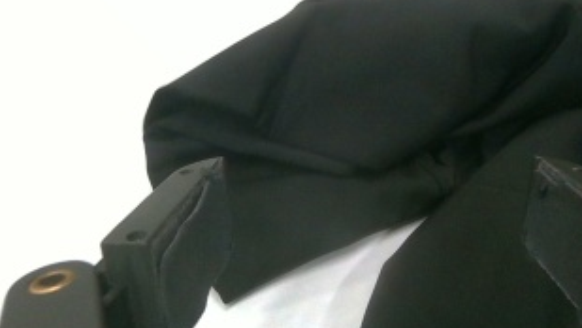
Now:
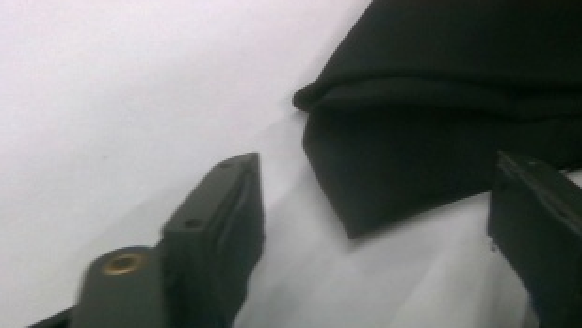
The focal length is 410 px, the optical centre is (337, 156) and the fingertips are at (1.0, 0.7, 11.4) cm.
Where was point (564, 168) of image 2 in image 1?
[385, 229]
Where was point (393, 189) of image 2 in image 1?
[261, 248]
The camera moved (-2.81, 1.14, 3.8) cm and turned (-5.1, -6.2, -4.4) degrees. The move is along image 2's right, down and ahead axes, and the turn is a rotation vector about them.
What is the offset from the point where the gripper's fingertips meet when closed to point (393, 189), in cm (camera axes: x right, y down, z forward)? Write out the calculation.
In image 1: (261, 248)
Lens distortion: small
Without the rotation = (261, 248) rotated by (5.1, 6.2, 4.4) degrees = (302, 205)
Parallax in x = 302 - 393 = -91 px
Pixels from centre = 302 - 337 = -35 px
Depth = (focal length × move right - pixels from centre × move ahead) / parallax = (410 × (-2.81) - (-35) × 3.8) / (-91) = (-1152.1 - (-133)) / (-91) = -1019.1 / (-91) = 11.2 cm
Right of the camera = (x - centre x) × depth / focal length = (393 - 337) × 11.2 / 410 = 1.5 cm
Down from the camera = (y - centre y) × depth / focal length = (189 - 156) × 11.2 / 410 = 0.9 cm
From the fingertips = (right, down, depth) - fingertips = (1.5, 0.9, 11.2) - (1.0, 0.7, 11.4) = (0.5, 0.2, -0.2) cm
If I closed now, would that point be between the fingertips? yes
